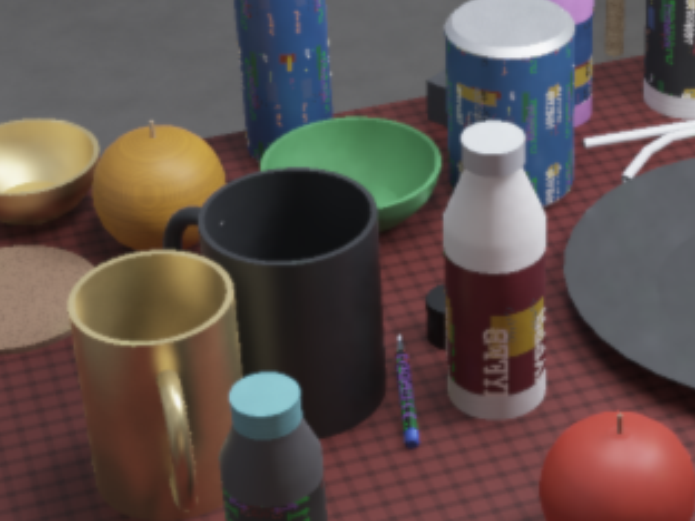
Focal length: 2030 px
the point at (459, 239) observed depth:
974 mm
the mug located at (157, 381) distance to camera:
929 mm
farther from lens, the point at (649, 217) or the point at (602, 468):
The point at (649, 217)
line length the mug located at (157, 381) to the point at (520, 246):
184 mm
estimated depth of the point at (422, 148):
1195 mm
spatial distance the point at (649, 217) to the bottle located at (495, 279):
204 mm
